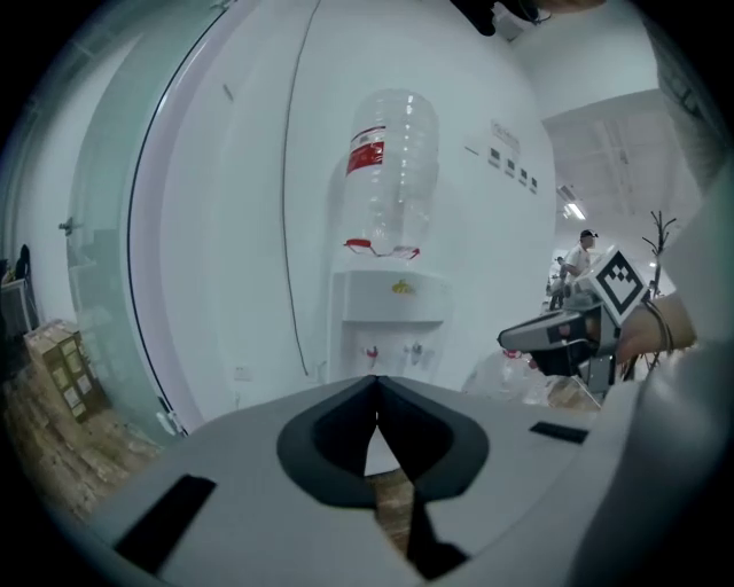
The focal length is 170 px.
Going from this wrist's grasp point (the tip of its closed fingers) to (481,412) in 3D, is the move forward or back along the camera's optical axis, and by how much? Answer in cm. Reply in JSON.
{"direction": "back", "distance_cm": 5.7}

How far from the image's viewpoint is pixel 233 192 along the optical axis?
43.1 centimetres

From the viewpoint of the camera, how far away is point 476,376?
2.989 feet

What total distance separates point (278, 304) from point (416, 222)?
1.693ft

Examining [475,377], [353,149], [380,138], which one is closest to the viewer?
[380,138]

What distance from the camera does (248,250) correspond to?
0.49 metres

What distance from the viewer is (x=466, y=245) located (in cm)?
70.0

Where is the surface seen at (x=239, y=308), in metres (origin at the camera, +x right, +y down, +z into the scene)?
(-0.462, 0.056, 0.530)

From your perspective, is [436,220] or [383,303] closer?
[383,303]

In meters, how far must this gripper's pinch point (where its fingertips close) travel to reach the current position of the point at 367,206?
0.37

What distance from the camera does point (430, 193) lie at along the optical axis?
0.39 meters

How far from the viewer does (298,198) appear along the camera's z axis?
49.6 centimetres

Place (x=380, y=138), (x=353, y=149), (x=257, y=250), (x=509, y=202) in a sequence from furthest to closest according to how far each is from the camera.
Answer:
(x=509, y=202)
(x=257, y=250)
(x=353, y=149)
(x=380, y=138)

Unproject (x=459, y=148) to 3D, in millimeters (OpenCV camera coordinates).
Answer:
(396, -639, 579)

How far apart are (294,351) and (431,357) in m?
0.50

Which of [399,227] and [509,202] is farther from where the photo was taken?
[509,202]

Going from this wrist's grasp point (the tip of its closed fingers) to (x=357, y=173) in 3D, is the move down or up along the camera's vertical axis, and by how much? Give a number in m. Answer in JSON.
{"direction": "up", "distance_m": 0.333}

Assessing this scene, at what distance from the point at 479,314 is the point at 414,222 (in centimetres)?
67.2

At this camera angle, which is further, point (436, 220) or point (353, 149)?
point (436, 220)

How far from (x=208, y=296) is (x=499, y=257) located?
1.29 meters

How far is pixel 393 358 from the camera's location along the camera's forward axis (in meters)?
0.43

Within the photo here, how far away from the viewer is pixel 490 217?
2.292ft

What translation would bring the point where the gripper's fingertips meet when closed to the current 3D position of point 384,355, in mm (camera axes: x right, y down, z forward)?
(32, 107, 316)

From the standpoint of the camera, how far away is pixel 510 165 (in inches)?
25.89

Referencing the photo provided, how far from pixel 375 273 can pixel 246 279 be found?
0.47 m

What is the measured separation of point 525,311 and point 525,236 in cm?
50.6

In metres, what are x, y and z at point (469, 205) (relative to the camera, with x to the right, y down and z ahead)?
(0.445, -0.389, 0.658)
